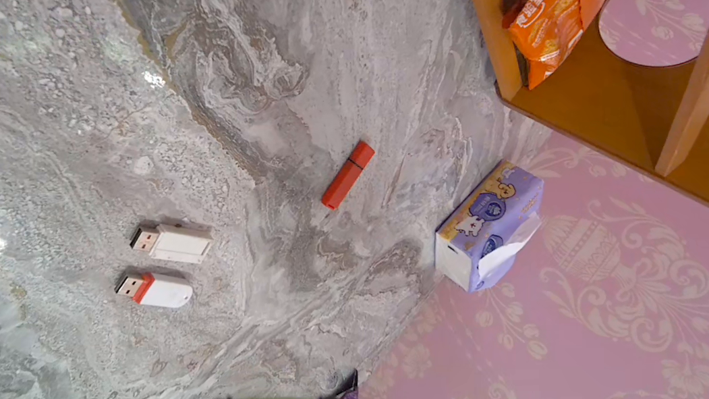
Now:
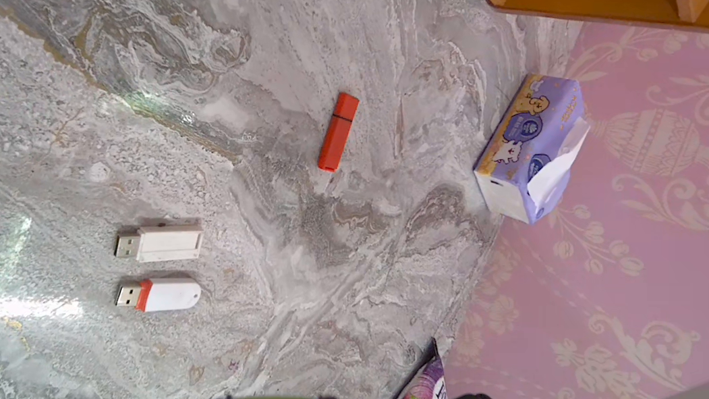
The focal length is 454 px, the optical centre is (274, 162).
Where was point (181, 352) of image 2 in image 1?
[153, 345]
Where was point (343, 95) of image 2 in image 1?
[362, 144]
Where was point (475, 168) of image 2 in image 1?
[437, 230]
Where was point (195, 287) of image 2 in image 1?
[188, 290]
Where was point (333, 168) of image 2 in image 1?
[334, 206]
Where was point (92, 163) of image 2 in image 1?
[140, 156]
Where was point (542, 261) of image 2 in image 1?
[463, 323]
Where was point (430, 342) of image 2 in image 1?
[352, 373]
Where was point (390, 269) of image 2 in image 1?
[344, 303]
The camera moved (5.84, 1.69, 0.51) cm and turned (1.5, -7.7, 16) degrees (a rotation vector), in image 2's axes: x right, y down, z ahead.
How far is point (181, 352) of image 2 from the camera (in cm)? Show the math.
In image 1: (153, 345)
Lens distortion: small, but non-square pixels can throw off triangulation
Depth by eye ~ 30.8 cm
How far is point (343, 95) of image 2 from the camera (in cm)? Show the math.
In image 1: (362, 144)
Lens distortion: small
With the camera's turn undone = (362, 144) rotated by (-1.5, 7.7, -16) degrees = (419, 122)
Shift in x = 419 - 343 = 76 px
Pixels from centre = 419 - 274 = 145 px
Depth = (focal length * move right - pixels from centre * move ahead) / shift = (454 * 5.84 - 145 * 0.51) / 76 = (2651.36 - 73.95) / 76 = 2577.41 / 76 = 33.9 cm
